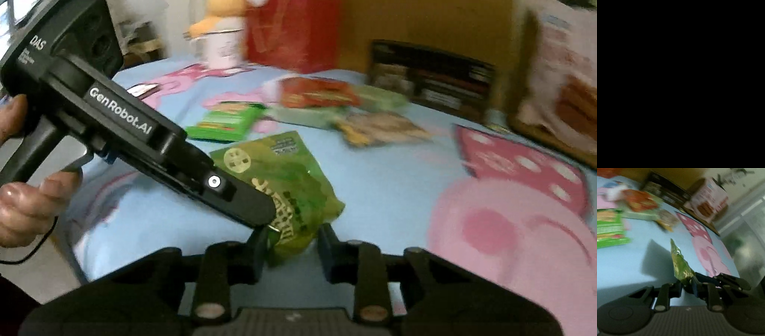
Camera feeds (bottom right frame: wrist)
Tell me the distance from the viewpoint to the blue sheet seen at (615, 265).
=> 0.101 meters
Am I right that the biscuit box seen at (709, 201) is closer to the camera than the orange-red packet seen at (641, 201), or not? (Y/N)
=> N
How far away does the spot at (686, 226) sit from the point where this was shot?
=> 0.322 meters
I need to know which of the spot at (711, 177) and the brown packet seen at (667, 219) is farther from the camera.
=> the spot at (711, 177)
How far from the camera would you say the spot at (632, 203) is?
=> 0.150 meters
